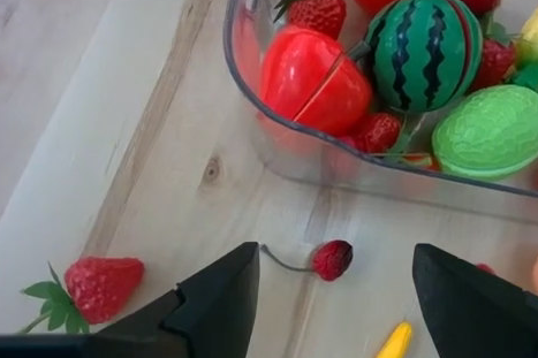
The small red cherry at pixel (333, 259) lies roughly 3 in from the fingertips.
Lining up the fingers on the striped watermelon at pixel (423, 52) means moving them 2 in to the right and 2 in up.
In its own frame, the gripper should go toward the loose strawberry at pixel (103, 284) by 4 in to the left and 2 in down.
